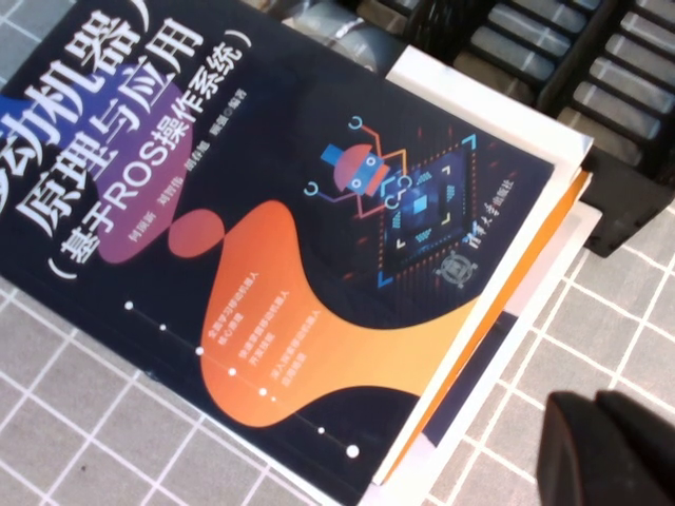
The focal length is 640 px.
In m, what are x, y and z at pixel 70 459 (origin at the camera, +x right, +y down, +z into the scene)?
(-0.154, 0.111, 0.374)

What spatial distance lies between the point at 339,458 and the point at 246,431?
0.039 meters

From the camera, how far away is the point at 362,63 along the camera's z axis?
32.9cm

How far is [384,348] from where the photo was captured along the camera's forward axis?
0.266 meters

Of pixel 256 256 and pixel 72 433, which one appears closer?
pixel 256 256

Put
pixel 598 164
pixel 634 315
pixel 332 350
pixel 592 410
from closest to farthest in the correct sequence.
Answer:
pixel 592 410, pixel 332 350, pixel 598 164, pixel 634 315

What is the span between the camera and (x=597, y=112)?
433mm

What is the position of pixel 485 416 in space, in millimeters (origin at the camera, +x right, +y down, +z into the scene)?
(88, 88, 378)

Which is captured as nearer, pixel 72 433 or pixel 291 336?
pixel 291 336

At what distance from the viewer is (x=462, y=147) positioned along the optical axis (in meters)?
0.291

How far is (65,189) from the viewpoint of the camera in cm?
29.1

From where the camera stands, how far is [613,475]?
86 mm

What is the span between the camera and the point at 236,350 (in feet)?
0.877

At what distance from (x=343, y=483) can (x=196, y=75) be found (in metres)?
0.197

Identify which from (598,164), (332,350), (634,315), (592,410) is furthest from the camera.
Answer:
(634,315)

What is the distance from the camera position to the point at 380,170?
0.289 meters

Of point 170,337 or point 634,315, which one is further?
point 634,315

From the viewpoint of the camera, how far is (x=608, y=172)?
0.331m

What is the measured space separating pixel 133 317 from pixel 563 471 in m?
0.210

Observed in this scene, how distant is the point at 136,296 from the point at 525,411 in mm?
234

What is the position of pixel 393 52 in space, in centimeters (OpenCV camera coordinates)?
(3.0, -11.1, 33.1)

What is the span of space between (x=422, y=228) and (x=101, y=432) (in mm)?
230

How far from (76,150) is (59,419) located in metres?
0.172
